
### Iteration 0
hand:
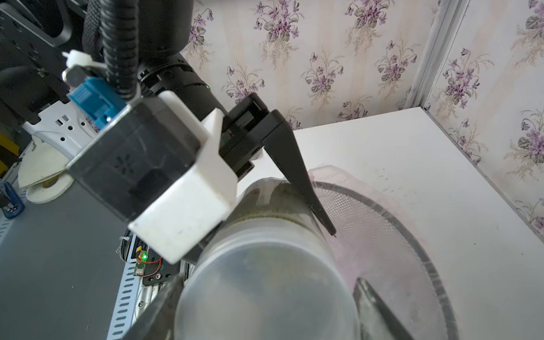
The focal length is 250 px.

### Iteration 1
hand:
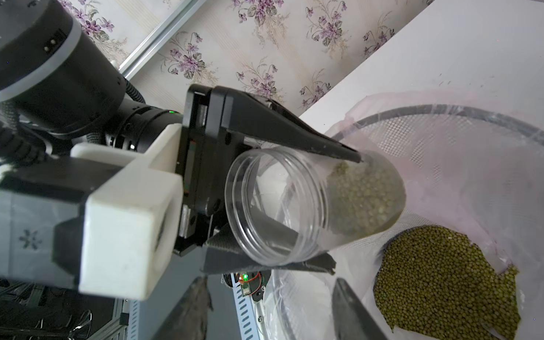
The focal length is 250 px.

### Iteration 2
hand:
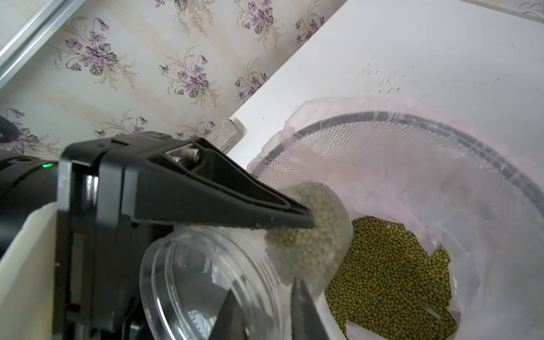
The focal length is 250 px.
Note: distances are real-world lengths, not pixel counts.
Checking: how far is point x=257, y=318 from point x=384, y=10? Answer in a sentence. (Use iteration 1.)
The Euclidean distance from point x=257, y=318 to point x=384, y=10 measures 30.8 inches.

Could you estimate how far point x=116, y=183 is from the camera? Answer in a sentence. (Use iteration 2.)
Measured from the camera, point x=116, y=183 is 3.5 inches away.

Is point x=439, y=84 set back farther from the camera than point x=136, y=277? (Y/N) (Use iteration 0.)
Y

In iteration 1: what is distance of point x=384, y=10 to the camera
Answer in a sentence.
Point x=384, y=10 is at a depth of 26.1 inches.

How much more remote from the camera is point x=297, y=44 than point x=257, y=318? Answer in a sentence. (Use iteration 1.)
How much farther point x=297, y=44 is than point x=257, y=318 from the camera: 5.2 inches.

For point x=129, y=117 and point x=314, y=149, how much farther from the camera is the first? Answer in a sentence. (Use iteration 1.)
The front-to-back separation from point x=314, y=149 back to point x=129, y=117 is 1.2 inches.

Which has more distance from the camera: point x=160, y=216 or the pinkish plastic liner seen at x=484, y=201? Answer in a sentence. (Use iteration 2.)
Of the pinkish plastic liner seen at x=484, y=201 and point x=160, y=216, the camera is farther from the pinkish plastic liner seen at x=484, y=201.

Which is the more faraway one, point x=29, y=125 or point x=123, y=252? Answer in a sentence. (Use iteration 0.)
Looking at point x=29, y=125 and point x=123, y=252, the one further back is point x=123, y=252.

